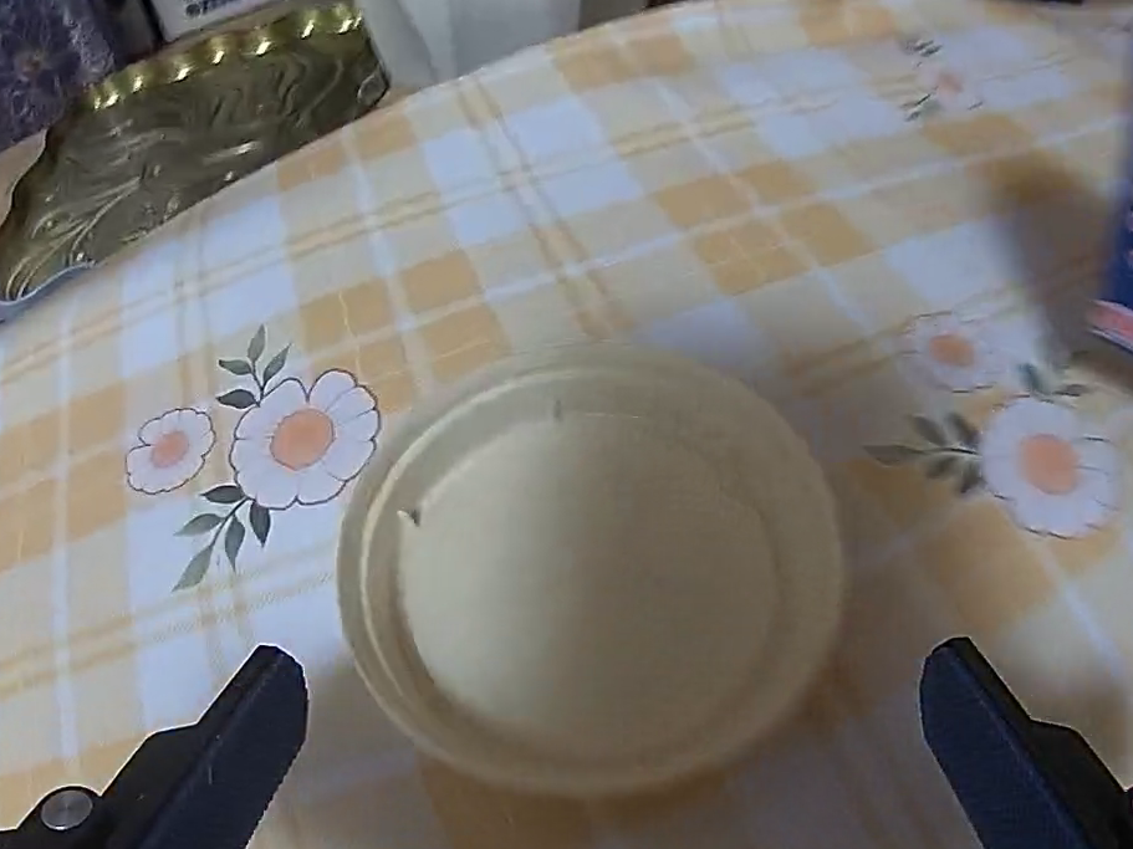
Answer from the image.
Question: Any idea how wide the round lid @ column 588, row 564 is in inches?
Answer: 4 inches

